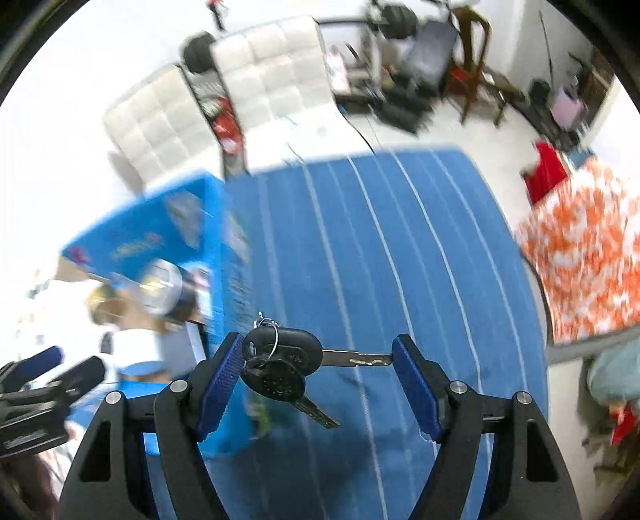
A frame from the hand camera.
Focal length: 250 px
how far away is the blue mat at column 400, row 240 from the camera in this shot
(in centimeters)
Somewhere near 27.8 centimeters.
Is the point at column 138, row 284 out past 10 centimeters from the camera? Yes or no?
Yes.
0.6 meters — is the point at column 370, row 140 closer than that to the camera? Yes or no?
No.
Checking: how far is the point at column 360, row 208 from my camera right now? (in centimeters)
Approximately 29.8 centimeters.
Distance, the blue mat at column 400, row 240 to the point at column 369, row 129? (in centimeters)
Roughly 138.9 centimeters.
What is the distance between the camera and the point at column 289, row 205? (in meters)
Somewhere near 0.311 meters.
